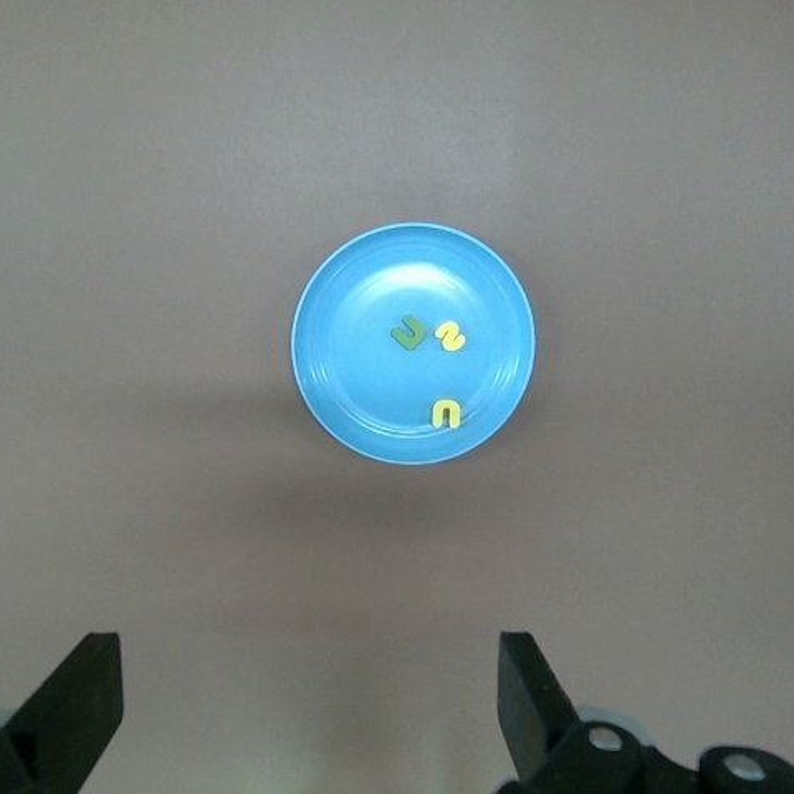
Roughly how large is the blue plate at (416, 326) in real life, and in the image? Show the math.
True size ~ 19.6 cm
Opposite edges: (291, 344), (533, 344)
Apparent size = 533 - 291 = 242 px
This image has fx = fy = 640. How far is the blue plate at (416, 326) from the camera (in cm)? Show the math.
Depth = focal length * true size / apparent size = 640 * 19.6 / 242 = 51.8 cm
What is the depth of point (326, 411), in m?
0.539
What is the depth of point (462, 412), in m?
0.548
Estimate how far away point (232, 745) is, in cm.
63.5
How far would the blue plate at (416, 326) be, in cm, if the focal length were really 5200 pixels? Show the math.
Depth = focal length * true size / apparent size = 5200 * 19.6 / 242 = 421.2 cm
